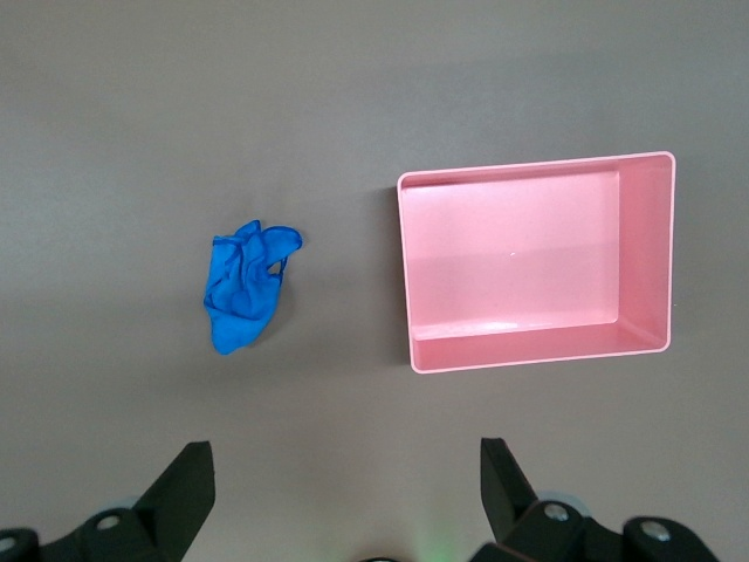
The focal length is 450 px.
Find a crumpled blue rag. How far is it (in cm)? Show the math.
Location: (249, 285)
Edges: (215, 347), (263, 228)
Size in pixels = √((263 - 215)² + (347 - 228)²) = 128 px
True size ≈ 16.9 cm
Distance from the camera = focal length · true size / size in pixels = 450 · 16.9 / 128 = 59.4 cm
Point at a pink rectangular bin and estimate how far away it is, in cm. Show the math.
Location: (538, 350)
Edges: (404, 274), (671, 252)
Size in pixels = √((671 - 404)² + (274 - 252)²) = 268 px
True size ≈ 32.5 cm
Distance from the camera = focal length · true size / size in pixels = 450 · 32.5 / 268 = 54.6 cm
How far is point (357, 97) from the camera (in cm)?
58.2
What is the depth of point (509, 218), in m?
0.609
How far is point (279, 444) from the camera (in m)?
0.669
